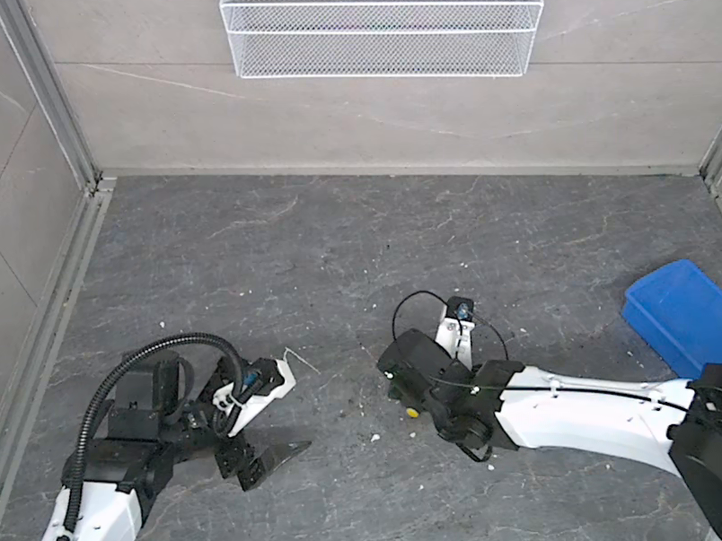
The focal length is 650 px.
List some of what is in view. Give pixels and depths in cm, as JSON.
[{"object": "white wire mesh basket", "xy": [275, 28], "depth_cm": 95.9}]
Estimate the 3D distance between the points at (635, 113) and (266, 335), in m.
0.76
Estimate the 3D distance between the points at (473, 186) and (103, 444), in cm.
80.4
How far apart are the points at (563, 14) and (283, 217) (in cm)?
57.4
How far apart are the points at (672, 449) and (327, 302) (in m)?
0.65
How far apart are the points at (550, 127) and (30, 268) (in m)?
0.93
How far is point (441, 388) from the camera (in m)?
0.69
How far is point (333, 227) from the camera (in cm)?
115.5
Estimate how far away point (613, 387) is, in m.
0.56
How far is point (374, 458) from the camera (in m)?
0.89
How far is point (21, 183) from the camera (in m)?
1.04
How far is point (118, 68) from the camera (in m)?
1.10
